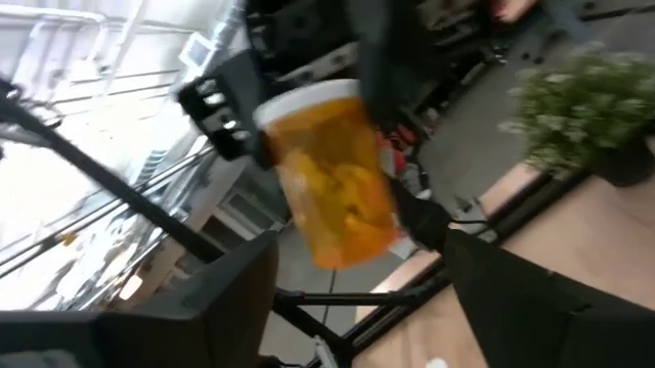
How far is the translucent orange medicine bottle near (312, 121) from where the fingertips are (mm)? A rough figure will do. 47 millimeters
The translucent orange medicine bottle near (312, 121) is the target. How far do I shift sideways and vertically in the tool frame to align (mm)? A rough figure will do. 16 millimeters left and 35 millimeters up
